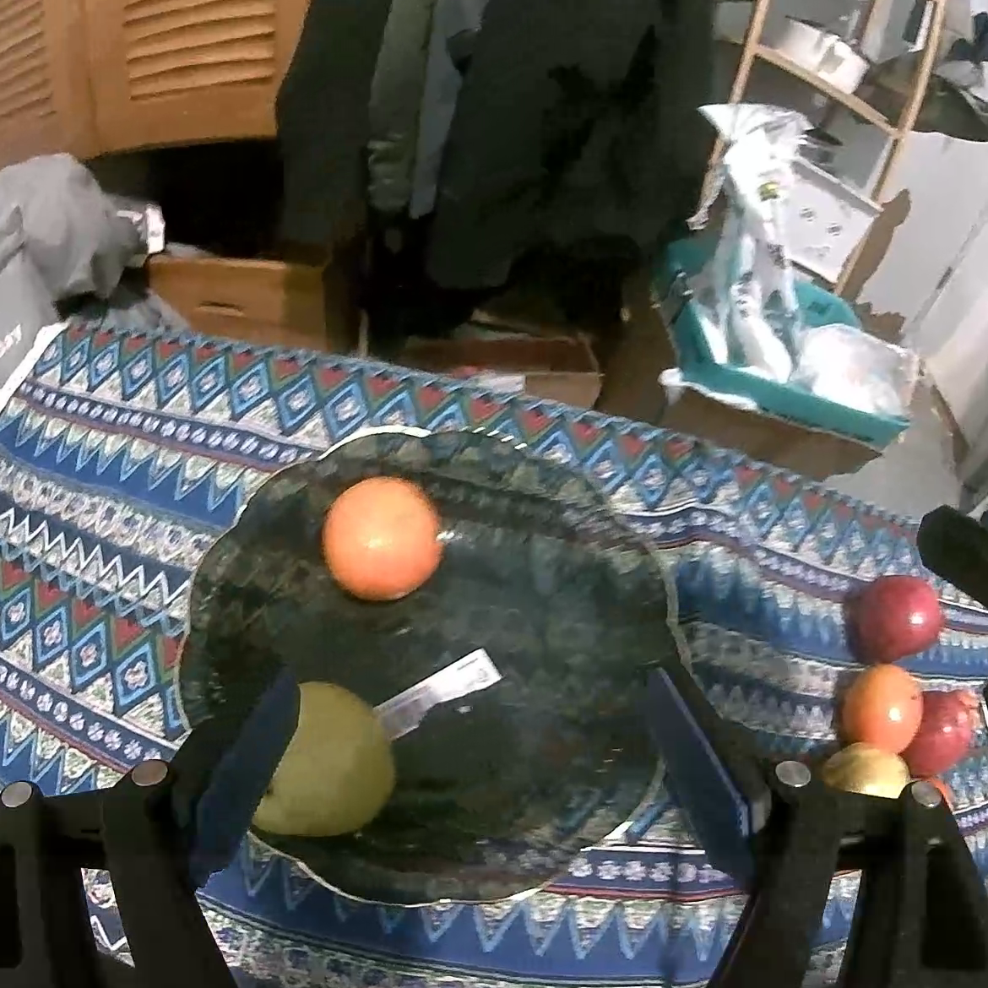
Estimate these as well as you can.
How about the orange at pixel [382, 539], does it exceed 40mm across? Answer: Yes
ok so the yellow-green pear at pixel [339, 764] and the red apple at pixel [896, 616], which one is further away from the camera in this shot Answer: It would be the red apple.
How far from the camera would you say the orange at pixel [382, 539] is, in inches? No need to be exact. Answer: Somewhere near 10in.
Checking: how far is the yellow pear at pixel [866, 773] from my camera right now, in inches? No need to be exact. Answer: I'd say 8in.
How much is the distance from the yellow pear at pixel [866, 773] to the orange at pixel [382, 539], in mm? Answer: Close to 299mm.
